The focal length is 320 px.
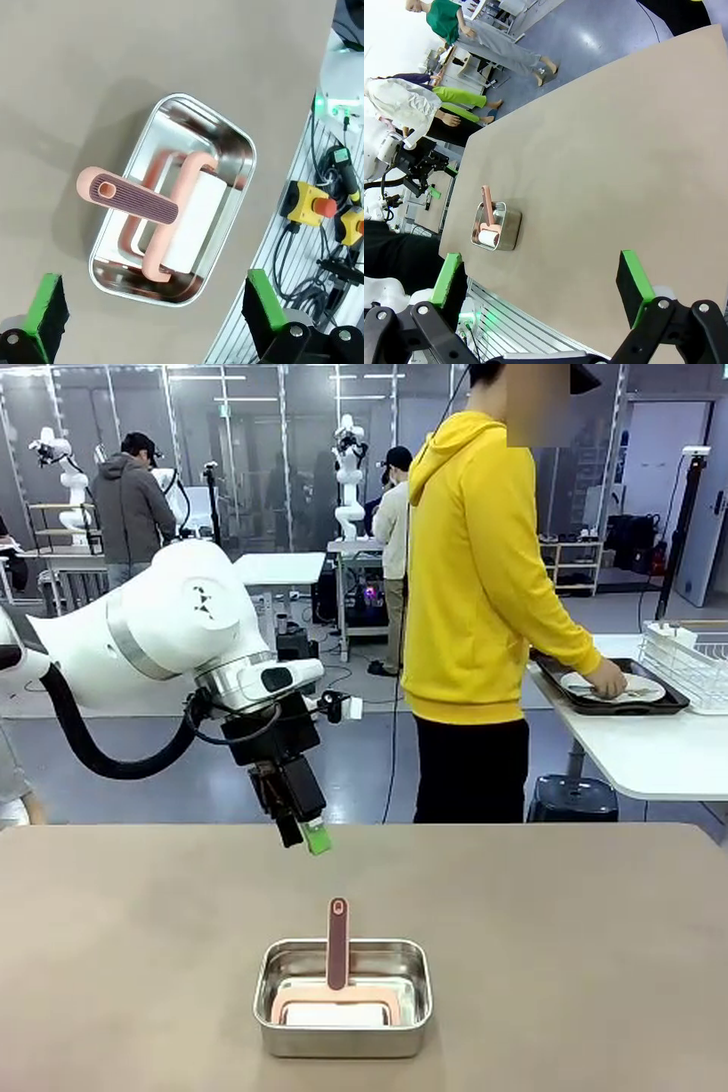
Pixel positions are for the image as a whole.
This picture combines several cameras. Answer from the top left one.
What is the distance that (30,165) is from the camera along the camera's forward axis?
0.263 m

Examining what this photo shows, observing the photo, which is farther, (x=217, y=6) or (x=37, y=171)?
(x=217, y=6)

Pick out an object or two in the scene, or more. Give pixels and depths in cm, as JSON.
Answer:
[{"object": "pan", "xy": [231, 155], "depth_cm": 34.1}, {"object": "roller", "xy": [132, 198], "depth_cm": 23.8}]

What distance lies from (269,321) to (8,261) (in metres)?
0.250

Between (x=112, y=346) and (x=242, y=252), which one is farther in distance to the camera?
(x=242, y=252)

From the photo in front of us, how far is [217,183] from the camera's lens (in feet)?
1.035

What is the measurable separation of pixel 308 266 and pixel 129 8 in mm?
698

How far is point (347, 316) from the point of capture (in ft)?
2.758

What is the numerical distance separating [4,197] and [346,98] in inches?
26.12

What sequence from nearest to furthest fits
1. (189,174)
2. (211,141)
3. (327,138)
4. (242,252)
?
(189,174)
(211,141)
(242,252)
(327,138)

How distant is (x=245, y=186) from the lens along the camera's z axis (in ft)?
1.050

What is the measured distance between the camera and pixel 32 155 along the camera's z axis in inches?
10.32

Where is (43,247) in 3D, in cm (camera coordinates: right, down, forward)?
(-12.9, 6.2, 27.8)

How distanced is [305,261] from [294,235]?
9.7 centimetres

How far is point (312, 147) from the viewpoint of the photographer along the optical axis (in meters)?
0.675

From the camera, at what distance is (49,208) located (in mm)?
277

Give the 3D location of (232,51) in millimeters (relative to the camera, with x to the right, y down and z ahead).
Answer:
(62, -151, 356)

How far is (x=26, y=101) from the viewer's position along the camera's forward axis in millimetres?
252
